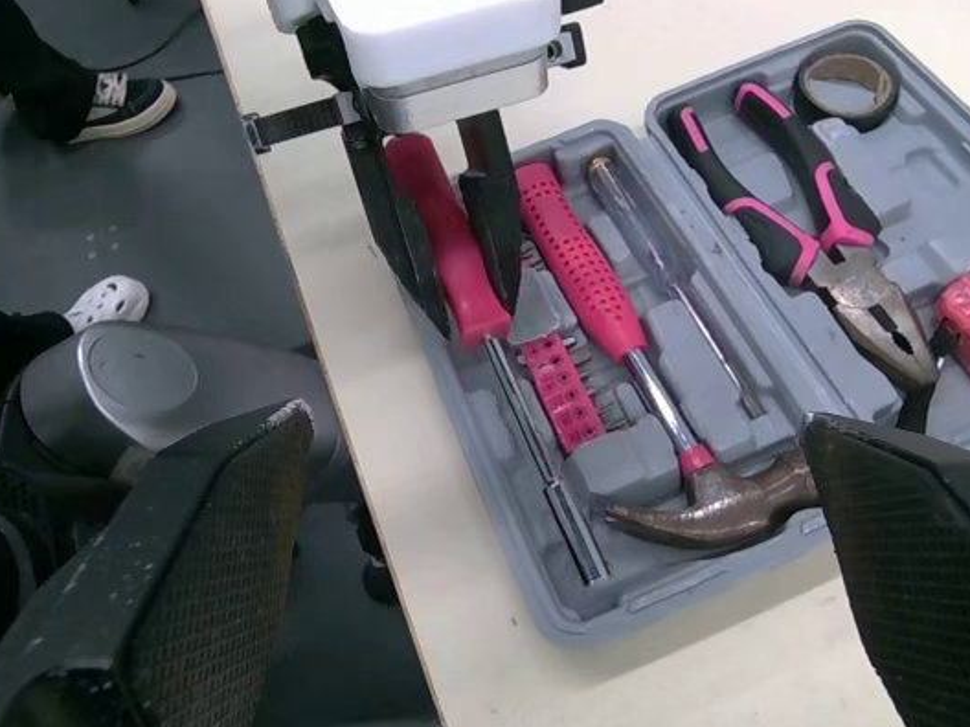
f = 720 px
Give your best guess for how wide the tape roll located at column 858, row 70 is.
(a) 1.7 in
(b) 1.2 in
Answer: a
